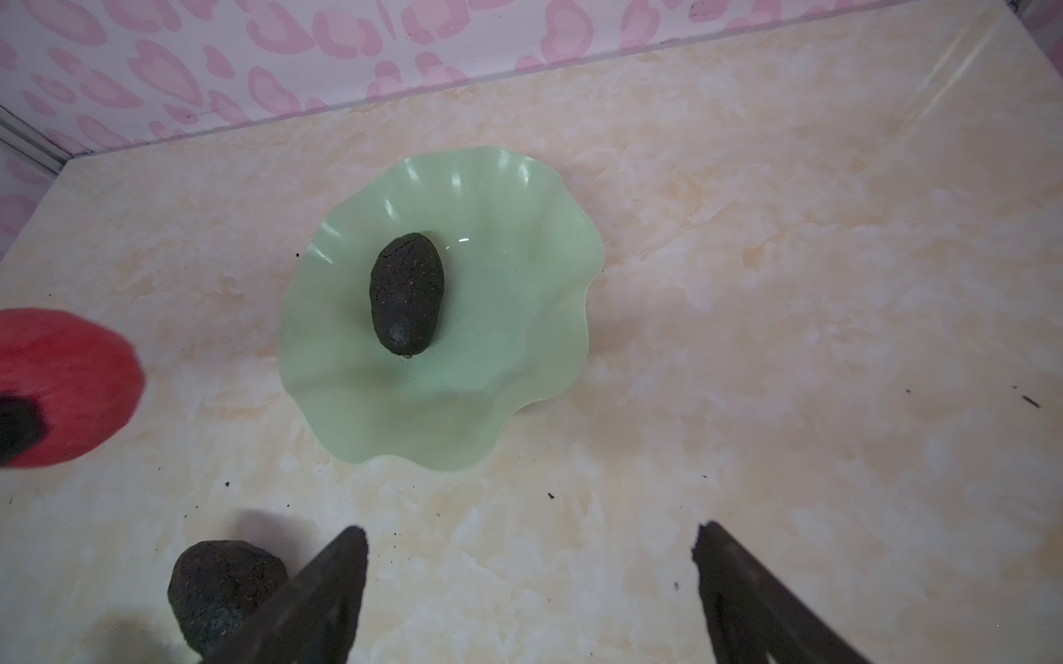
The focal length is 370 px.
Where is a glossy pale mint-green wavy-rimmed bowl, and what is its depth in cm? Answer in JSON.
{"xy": [429, 406], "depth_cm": 26.8}
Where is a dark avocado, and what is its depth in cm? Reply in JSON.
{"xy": [407, 270], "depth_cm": 27.2}
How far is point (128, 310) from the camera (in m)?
0.39
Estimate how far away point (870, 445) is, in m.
0.22
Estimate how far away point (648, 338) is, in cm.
26.9
